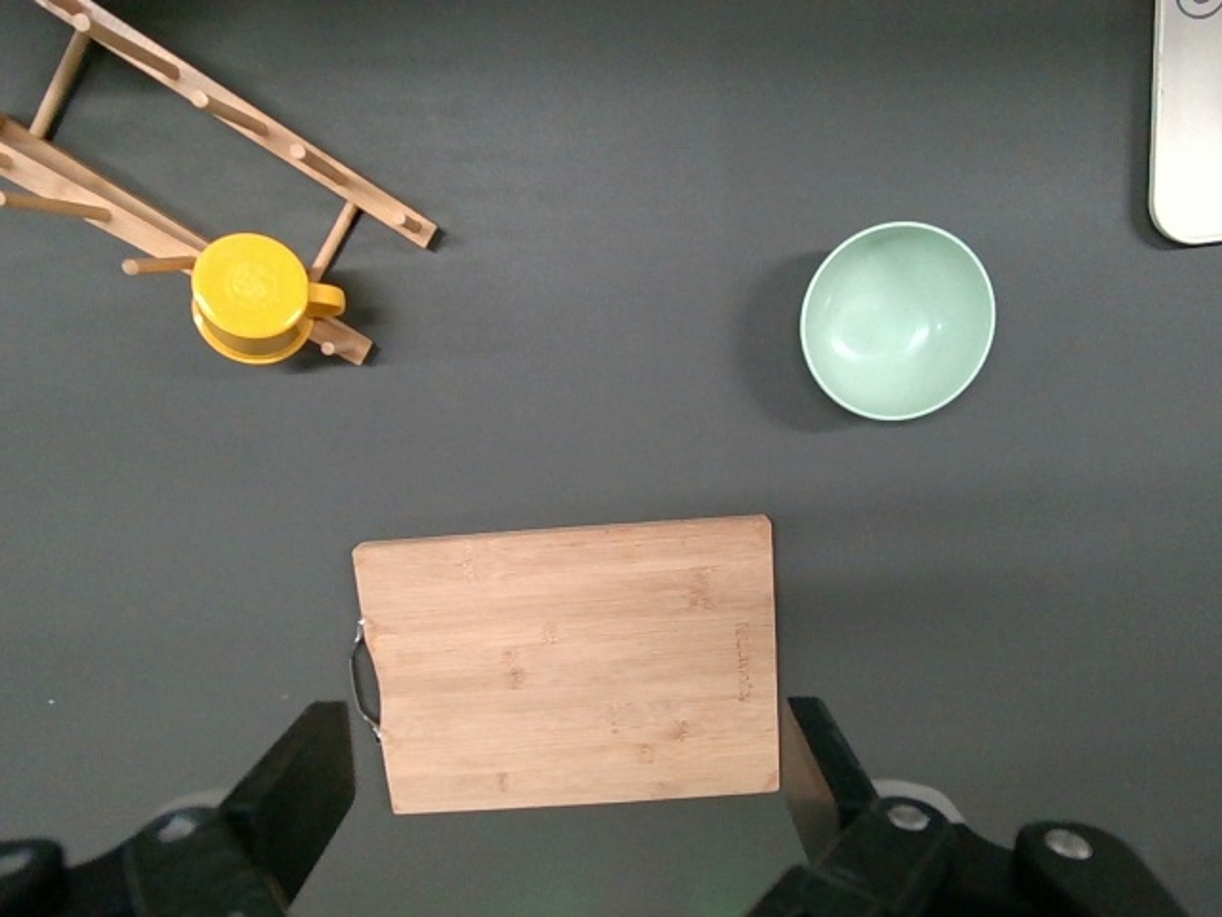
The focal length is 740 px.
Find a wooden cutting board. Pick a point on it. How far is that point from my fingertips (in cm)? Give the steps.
Where the fingertips would meet: pixel (570, 746), depth ~ 16.4 cm
Wooden cutting board: pixel (562, 667), depth ~ 60.1 cm
Forward = object depth - fingertip depth = 60.1 - 16.4 = 43.7 cm
Right of the fingertips ~ -3.4 cm
Down from the fingertips ~ 10.1 cm
Straight-line distance = sqrt(forward**2 + right**2 + down**2) = sqrt(43.7**2 + (-3.4)**2 + 10.1**2) = 45.0 cm
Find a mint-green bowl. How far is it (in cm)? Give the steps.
Location: (898, 323)
Edges: (897, 222), (897, 419)
Apparent size = 419 - 222 = 197 px
True size ~ 13.6 cm
Distance = focal length * true size / apparent size = 740 * 13.6 / 197 = 51.1 cm
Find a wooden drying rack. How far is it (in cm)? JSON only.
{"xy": [65, 186], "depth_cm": 48.2}
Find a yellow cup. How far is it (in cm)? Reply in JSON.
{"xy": [256, 304], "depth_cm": 45.8}
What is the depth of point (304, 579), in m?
0.604
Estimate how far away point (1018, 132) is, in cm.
53.7
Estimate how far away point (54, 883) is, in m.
0.097
